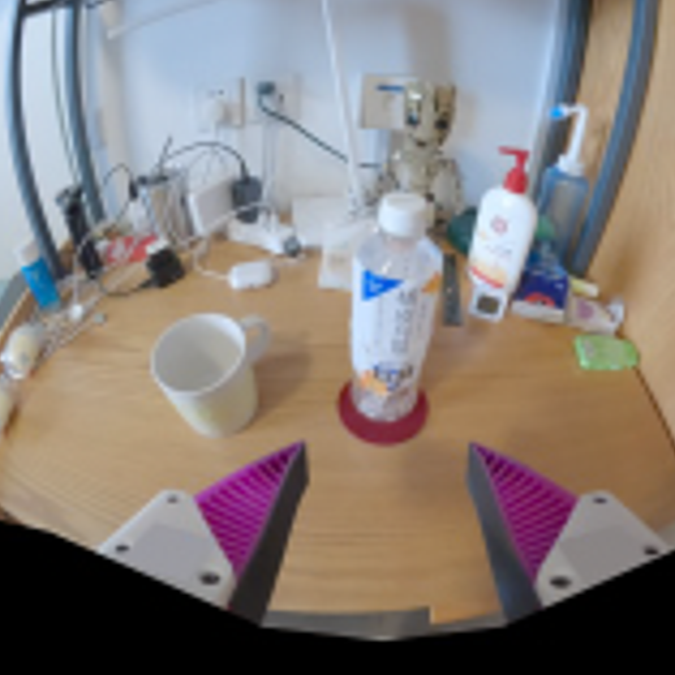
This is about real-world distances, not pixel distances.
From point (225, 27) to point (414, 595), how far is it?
0.717 meters

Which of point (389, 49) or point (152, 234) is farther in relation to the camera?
point (152, 234)

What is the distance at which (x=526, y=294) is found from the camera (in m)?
0.432

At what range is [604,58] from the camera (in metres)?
0.311

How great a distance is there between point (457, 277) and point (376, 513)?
33.5cm

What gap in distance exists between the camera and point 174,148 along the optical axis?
545 mm

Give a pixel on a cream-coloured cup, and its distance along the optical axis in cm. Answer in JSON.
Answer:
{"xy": [204, 367], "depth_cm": 35.8}

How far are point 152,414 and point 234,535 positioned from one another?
30.7cm

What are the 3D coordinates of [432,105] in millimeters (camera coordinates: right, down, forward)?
(103, -266, 363)

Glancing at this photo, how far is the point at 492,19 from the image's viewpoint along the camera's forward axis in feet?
1.234

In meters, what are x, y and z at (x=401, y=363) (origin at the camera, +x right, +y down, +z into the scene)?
(0.047, 0.020, 0.277)

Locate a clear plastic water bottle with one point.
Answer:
[393,307]

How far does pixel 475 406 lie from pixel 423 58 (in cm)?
49.7

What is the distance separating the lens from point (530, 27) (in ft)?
1.225

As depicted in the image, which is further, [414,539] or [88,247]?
[88,247]

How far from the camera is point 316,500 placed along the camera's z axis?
29.3cm

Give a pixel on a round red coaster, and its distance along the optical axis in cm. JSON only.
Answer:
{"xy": [384, 432], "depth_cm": 33.5}

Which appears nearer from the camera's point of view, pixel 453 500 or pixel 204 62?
pixel 453 500

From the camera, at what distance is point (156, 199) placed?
463mm

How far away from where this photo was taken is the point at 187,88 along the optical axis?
0.469 meters

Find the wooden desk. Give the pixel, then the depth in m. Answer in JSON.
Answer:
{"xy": [161, 466], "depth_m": 0.309}
